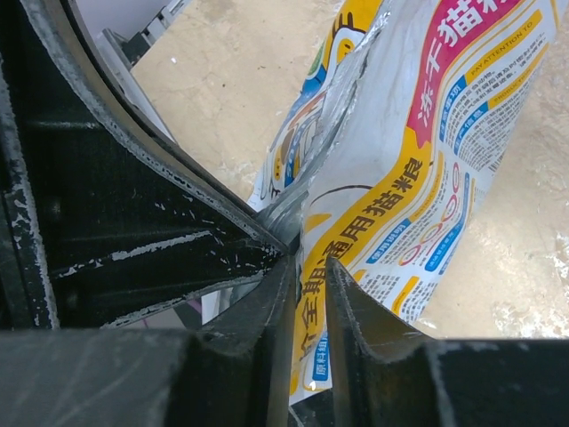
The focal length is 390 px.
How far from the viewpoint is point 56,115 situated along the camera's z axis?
9.5cm

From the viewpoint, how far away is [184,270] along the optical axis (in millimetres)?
131

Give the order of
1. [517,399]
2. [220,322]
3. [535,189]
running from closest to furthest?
1. [517,399]
2. [220,322]
3. [535,189]

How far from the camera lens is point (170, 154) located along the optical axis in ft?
0.384

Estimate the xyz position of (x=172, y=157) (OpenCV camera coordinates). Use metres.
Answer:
(-0.033, -0.016, 0.117)

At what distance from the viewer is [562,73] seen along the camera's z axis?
0.337 m

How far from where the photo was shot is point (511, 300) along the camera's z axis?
34.9 cm

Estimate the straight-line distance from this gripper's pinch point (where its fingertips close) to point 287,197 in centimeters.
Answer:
3.6

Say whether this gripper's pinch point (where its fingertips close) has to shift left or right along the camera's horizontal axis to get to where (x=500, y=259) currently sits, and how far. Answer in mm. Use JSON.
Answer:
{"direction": "right", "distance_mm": 198}

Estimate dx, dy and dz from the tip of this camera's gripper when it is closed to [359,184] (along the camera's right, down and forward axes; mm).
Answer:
(20, -39, 1)

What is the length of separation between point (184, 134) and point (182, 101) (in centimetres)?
4.3

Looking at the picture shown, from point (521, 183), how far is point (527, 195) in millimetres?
12

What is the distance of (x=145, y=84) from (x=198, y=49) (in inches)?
3.59

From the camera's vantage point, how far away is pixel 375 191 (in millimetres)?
156

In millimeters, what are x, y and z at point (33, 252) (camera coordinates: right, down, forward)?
(-62, 10, 99)

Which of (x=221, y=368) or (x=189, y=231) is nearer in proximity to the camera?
(x=221, y=368)

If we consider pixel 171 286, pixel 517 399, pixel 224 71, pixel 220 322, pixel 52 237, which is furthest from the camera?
pixel 224 71

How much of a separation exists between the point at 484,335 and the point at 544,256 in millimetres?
93

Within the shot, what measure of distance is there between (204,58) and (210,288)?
42.7 cm

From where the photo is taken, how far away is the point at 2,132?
3.39 inches

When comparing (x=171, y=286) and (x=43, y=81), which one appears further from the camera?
(x=171, y=286)

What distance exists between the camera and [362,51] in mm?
130

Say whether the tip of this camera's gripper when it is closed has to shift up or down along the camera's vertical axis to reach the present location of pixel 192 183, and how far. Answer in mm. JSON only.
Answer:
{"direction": "up", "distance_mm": 37}

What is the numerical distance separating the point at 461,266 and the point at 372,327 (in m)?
0.328

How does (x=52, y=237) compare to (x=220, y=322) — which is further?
(x=52, y=237)

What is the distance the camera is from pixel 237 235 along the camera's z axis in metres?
0.133

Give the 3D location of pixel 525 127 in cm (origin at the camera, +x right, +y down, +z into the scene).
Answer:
(22.8, -8.1, 34.7)
